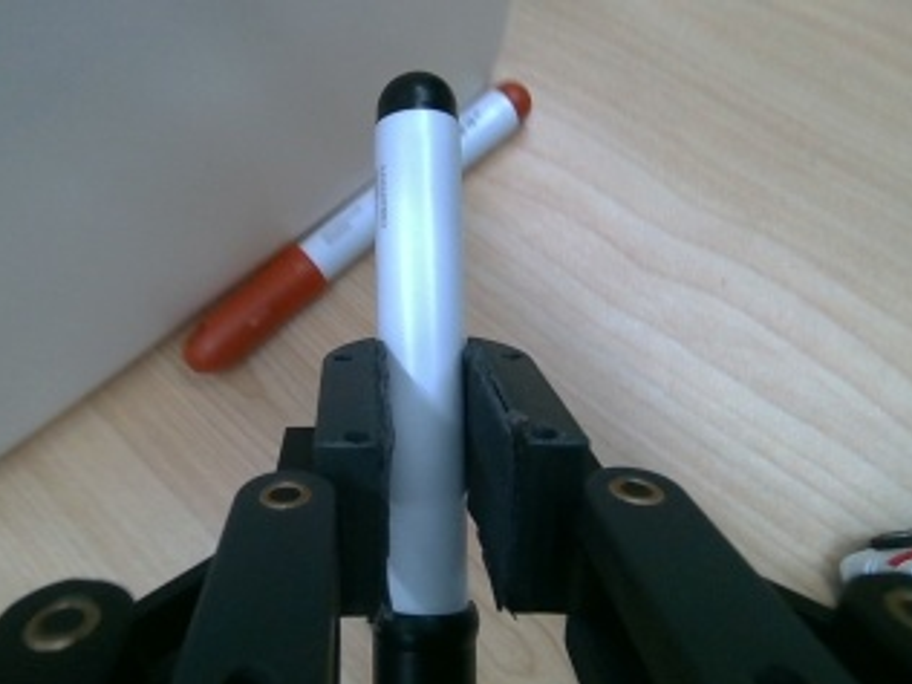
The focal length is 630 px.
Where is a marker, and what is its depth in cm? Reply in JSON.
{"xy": [417, 238], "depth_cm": 10.7}
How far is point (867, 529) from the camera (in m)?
0.164
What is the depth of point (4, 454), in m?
0.192
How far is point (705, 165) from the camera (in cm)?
19.6
